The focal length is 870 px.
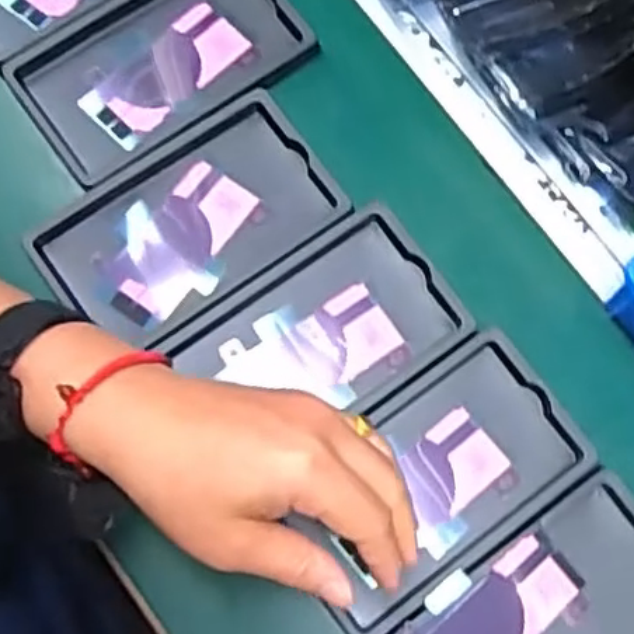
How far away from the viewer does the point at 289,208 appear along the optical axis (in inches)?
19.42

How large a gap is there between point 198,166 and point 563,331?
227 millimetres

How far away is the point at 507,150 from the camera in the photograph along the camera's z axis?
1.686 feet

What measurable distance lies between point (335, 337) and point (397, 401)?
1.98 inches

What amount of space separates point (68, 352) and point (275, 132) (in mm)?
202

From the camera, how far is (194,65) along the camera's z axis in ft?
1.715

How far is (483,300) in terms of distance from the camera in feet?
1.635

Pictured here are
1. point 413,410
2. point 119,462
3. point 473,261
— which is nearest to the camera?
point 119,462

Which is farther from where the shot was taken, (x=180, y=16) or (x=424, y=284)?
(x=180, y=16)

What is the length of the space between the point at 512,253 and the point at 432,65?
127mm

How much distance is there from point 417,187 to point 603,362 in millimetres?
151

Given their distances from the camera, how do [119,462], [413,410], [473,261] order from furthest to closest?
[473,261]
[413,410]
[119,462]

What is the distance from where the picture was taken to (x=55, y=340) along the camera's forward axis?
0.363m

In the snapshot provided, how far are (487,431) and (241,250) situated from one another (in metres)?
0.169

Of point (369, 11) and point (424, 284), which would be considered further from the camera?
point (369, 11)

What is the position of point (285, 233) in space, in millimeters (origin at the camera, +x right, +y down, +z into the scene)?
(-17, -46, 489)

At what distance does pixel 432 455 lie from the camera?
0.458 metres

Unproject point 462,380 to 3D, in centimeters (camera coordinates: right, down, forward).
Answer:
(8.0, 3.5, 46.8)

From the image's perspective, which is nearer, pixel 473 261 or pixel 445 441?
pixel 445 441

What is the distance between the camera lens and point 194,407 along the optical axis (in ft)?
1.120

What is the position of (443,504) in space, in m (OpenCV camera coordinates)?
(0.067, 0.098, 0.448)

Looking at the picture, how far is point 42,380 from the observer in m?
0.355

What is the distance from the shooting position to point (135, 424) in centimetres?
33.6
